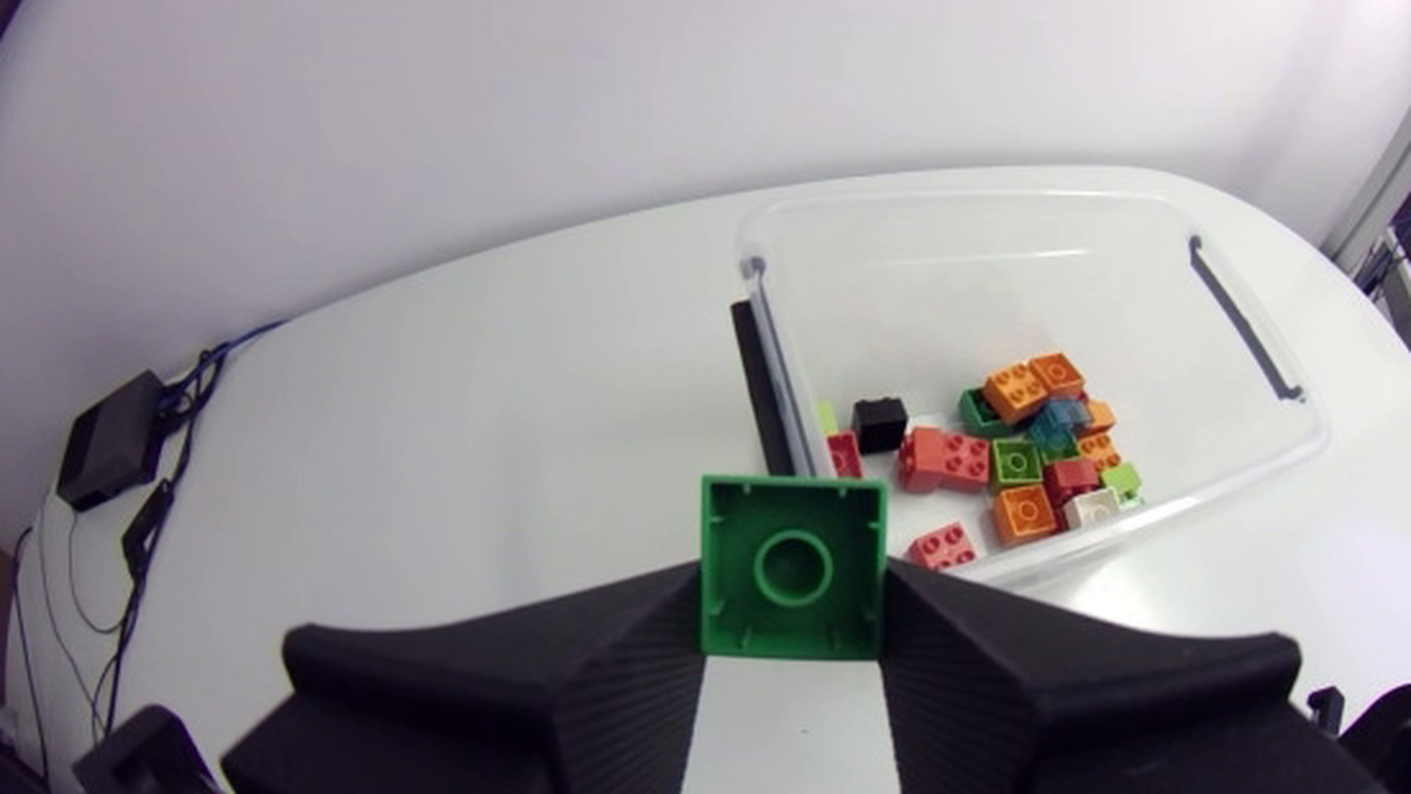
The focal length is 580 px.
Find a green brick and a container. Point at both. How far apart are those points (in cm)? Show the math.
Green brick: pixel (795, 528), depth: about 9.9 cm
Container: pixel (920, 285), depth: about 30.8 cm
Offset across the image: about 11.6 cm
Depth offset = 30.8 - 9.9 = 20.9 cm
Straight-line distance = sqrt(offset across the image^2 + depth offset^2) = sqrt(11.6^2 + 20.9^2) = 23.9 cm
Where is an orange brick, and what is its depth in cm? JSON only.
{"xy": [1023, 510], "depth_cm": 34.9}
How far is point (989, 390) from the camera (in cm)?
37.6
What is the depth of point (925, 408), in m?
0.40
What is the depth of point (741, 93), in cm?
45.8
